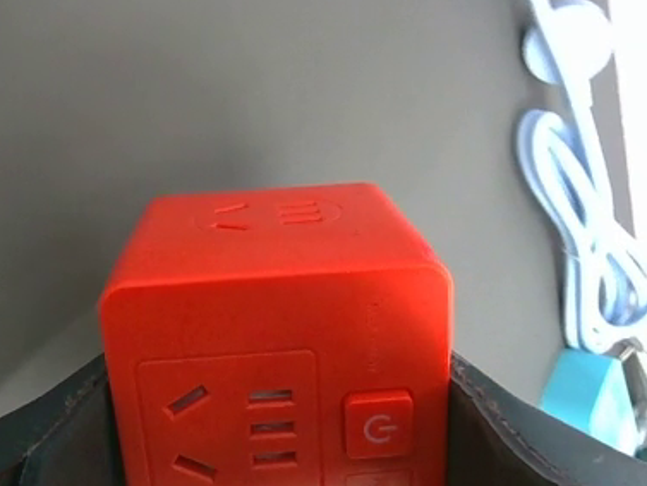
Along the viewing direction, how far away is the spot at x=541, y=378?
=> 0.388 m.
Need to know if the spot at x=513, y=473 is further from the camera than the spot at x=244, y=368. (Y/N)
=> N.
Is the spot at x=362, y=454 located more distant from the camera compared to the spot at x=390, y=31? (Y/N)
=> N.
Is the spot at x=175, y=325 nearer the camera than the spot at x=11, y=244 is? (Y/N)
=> Y.
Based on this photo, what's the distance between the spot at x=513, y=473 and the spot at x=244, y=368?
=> 0.046 m.
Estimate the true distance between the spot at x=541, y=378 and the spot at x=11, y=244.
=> 0.321 m.
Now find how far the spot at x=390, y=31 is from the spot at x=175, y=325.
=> 0.168 m.
